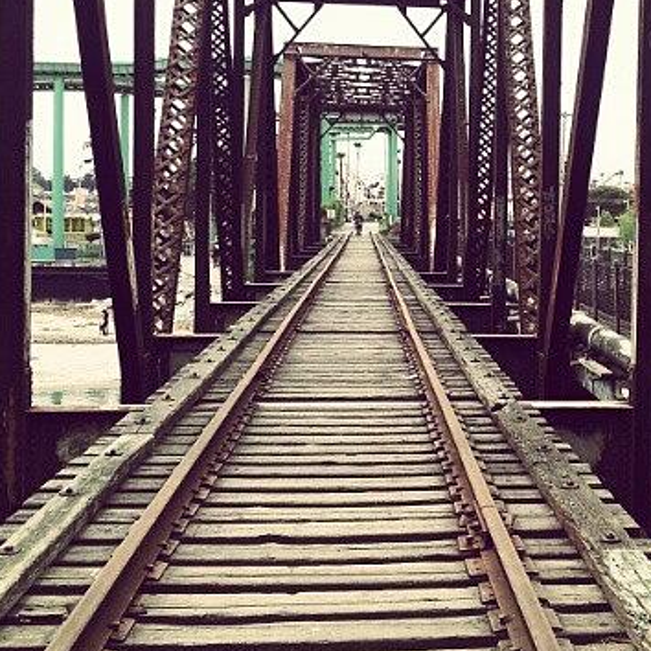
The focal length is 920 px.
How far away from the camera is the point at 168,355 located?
29.5 feet

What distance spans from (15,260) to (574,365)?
21.4ft

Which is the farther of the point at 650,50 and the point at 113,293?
the point at 113,293

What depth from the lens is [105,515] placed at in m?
4.58

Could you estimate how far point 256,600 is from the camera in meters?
3.70

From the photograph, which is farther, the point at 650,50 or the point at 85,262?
the point at 85,262

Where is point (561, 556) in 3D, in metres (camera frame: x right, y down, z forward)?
(1.02, 0.99, 4.09)

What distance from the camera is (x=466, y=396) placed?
745 cm

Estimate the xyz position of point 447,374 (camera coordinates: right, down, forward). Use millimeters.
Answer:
(1122, 440, 8523)

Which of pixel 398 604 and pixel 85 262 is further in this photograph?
pixel 85 262

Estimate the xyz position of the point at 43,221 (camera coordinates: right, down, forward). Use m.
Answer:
(-20.52, -7.57, 66.53)

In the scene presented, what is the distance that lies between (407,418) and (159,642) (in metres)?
3.96

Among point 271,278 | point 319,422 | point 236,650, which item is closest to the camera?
point 236,650

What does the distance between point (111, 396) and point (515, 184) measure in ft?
46.7

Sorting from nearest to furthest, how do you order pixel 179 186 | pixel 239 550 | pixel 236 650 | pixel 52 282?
pixel 236 650 < pixel 239 550 < pixel 179 186 < pixel 52 282

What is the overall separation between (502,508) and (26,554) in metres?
2.21

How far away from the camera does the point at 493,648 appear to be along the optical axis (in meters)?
3.28

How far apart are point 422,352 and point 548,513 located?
15.7ft

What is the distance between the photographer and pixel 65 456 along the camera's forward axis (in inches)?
238

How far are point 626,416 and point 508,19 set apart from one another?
625 centimetres

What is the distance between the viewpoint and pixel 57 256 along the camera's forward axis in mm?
51512

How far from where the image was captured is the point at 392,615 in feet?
11.7

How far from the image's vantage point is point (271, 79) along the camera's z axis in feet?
69.3
